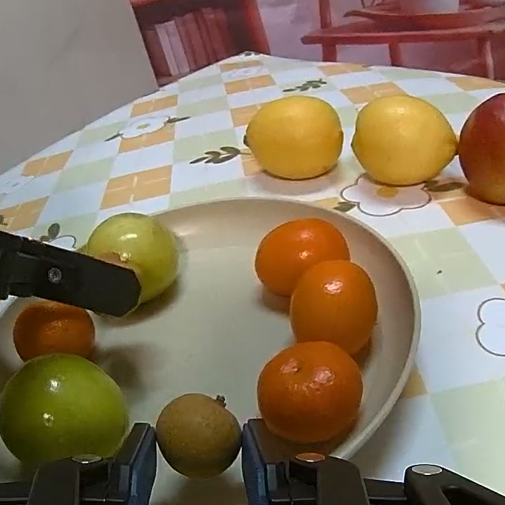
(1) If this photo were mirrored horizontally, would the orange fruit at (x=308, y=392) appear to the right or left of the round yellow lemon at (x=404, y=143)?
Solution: Right.
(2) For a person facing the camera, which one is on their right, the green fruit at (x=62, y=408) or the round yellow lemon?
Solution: The green fruit.
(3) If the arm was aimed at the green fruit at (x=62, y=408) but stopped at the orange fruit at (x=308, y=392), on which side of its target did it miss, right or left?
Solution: Right.
